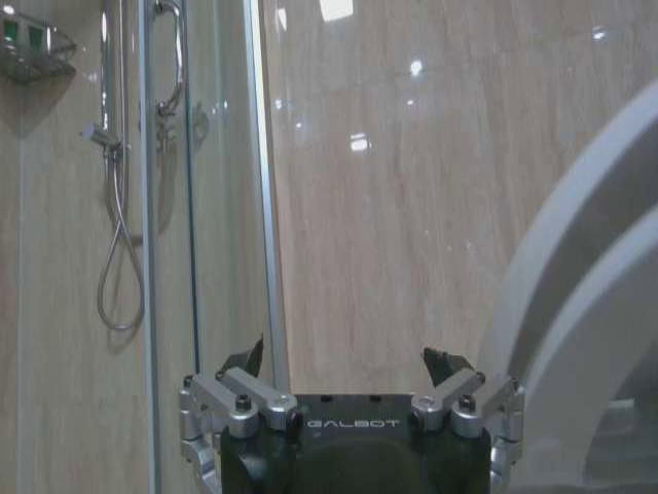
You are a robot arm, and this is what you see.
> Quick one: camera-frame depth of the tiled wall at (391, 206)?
93.5 centimeters from the camera.
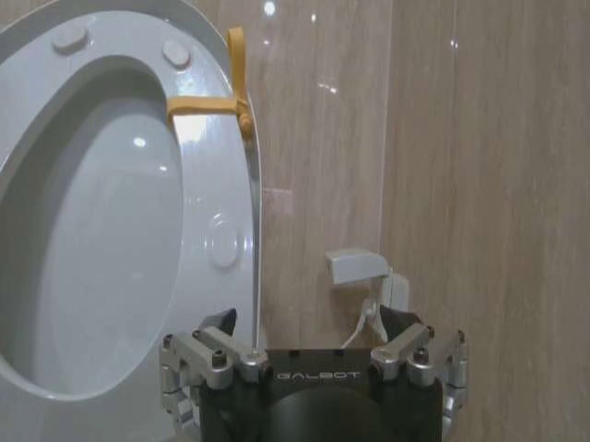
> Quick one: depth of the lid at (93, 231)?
37.4 centimeters from the camera.
